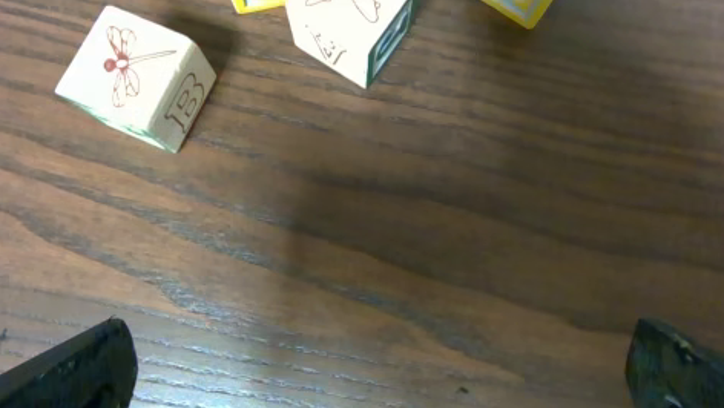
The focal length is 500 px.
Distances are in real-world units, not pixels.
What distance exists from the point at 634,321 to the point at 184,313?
0.146 meters

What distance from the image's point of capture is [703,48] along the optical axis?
0.179 m

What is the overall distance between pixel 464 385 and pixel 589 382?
40 mm

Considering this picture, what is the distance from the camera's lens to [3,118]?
0.170 metres

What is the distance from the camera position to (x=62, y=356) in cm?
7.9

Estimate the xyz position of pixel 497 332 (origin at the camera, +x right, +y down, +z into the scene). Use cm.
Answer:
(4.4, 4.1, 16.1)

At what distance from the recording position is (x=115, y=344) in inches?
3.55

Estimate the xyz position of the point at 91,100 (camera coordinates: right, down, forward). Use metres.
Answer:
(-0.077, -0.029, 0.141)

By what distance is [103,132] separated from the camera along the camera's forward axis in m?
0.170

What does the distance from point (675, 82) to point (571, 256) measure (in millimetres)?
77

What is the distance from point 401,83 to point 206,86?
0.067 meters

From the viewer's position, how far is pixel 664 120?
17.4 centimetres

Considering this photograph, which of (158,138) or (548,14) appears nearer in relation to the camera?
(158,138)

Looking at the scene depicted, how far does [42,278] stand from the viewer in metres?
0.162

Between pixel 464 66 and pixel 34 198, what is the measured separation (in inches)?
6.02

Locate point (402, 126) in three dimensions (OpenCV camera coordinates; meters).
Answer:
(0.014, -0.027, 0.172)

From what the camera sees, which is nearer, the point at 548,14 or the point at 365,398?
the point at 365,398

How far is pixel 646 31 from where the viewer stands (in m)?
0.179

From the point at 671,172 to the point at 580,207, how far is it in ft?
0.118

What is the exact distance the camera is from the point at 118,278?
0.162 meters
